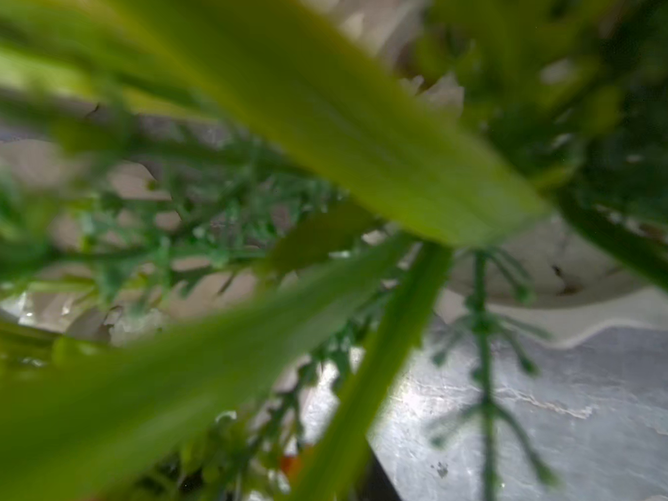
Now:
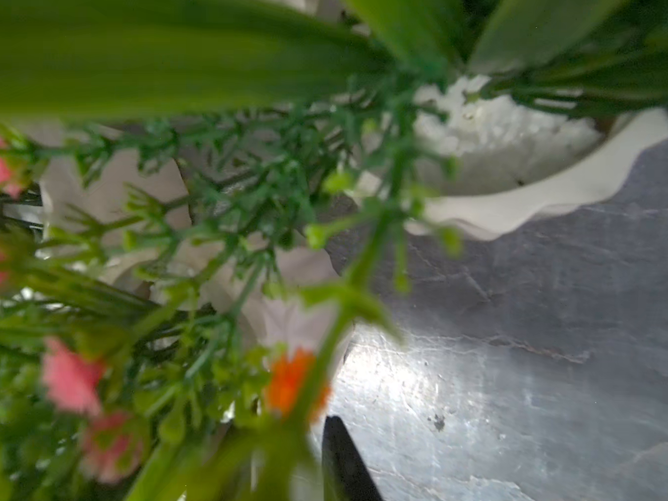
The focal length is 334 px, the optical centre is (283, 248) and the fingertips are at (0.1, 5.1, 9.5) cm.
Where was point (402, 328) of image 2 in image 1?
[408, 375]
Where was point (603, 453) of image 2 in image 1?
out of view
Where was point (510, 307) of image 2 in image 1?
[517, 361]
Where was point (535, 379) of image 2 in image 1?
[538, 432]
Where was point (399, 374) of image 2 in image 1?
[404, 422]
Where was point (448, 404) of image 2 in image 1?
[452, 452]
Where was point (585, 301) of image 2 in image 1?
[590, 359]
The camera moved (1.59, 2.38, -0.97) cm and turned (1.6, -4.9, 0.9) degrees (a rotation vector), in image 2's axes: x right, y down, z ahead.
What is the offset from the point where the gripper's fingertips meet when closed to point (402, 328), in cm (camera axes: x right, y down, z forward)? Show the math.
Same point in image 1: (408, 375)
Lens distortion: small
With the camera's turn undone = (408, 375) rotated by (-1.6, 4.9, -0.9) degrees = (446, 388)
Disparity in y = 388 − 328 = 60 px
Pixels from centre = 388 − 248 = 140 px
Depth = (focal length × move down − pixels from centre × move ahead) / disparity = (334 × 2.38 − 140 × (-0.97)) / 60 = (794.92 − (-135.8)) / 60 = 930.72 / 60 = 15.5 cm
Right of the camera ≈ 5.5 cm
Down from the camera ≈ 3.5 cm
From the fingertips = (right, down, depth) − fingertips = (5.5, 3.5, 15.5) − (0.1, 5.1, 9.5) = (5.4, -1.6, 6.0) cm
If I closed now, would that point be between the fingertips? no
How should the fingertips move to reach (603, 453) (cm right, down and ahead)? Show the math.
Same point in image 1: out of view, so can't triangulate
Depth ≈ 13.3 cm
Right of the camera ≈ 12.8 cm
Down from the camera ≈ 7.7 cm
From the fingertips = (right, down, depth) − fingertips = (12.8, 7.7, 13.3) − (0.1, 5.1, 9.5) = (12.7, 2.6, 3.8) cm
If I closed now, would that point be between the fingertips? no
